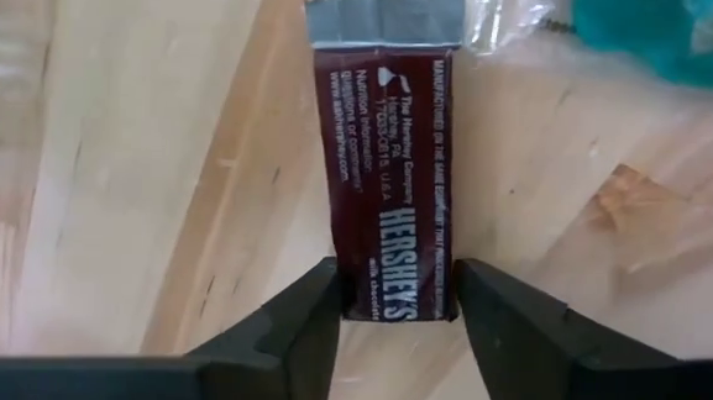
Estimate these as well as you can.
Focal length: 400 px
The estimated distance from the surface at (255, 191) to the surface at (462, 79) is 0.055 metres.
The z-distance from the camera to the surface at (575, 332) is 0.064 metres.
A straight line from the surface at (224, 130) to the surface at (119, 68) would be 0.028 metres long.
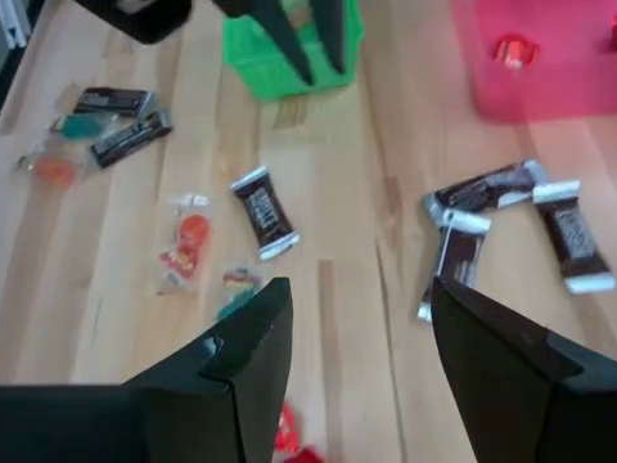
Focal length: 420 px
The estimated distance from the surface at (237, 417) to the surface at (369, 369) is 0.218 metres.
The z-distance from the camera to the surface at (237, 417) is 0.060 metres.
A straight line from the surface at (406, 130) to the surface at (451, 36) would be 0.117 metres long.
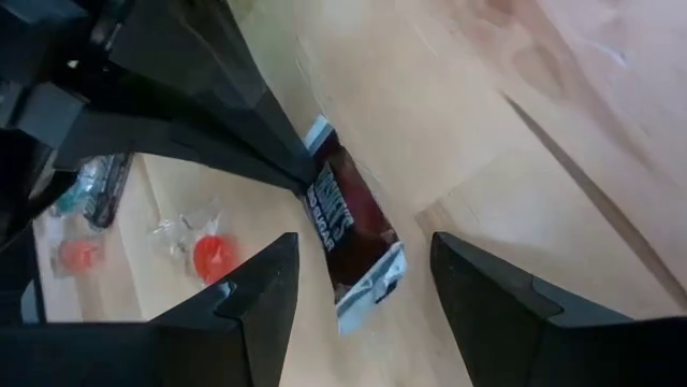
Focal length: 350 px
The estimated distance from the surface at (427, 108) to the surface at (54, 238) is 0.325 metres.
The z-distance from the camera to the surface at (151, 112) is 0.109 metres.
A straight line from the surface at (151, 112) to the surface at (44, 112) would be 0.027 metres long.
